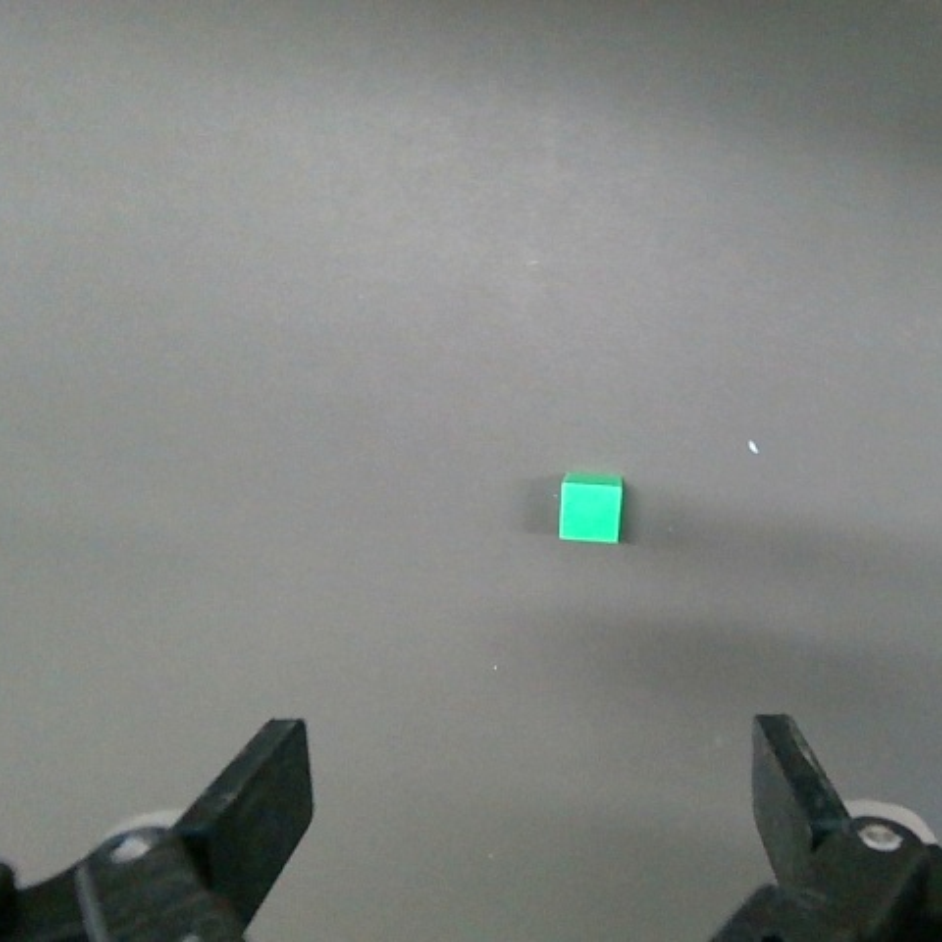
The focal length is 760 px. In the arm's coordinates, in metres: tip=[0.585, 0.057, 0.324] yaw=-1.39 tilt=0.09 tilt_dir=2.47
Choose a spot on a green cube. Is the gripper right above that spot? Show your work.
Green cube: at (589, 519)
Where the gripper would land: (597, 509)
Gap right in the picture ~ -0.005 m
Gap up in the picture ~ -0.006 m
Picture right, in the arm's axes = (cos(yaw), sin(yaw)) = (cos(-1.39), sin(-1.39)) = (0.180, -0.984)
Picture up, in the arm's axes = (-sin(yaw), cos(yaw)) = (0.984, 0.180)
Move = gap right * picture right + gap up * picture up = -0.005 * (0.180, -0.984) + (-0.006) * (0.984, 0.180) = (-0.007, 0.004) m
Target = tip + move = (0.585, 0.057) + (-0.007, 0.004) = (0.578, 0.061) m
Length of the move = sqrt((-0.007)**2 + 0.004**2) = 0.008 m
Lined up (within 0.02 m)? 0.008 < 0.02, so yes
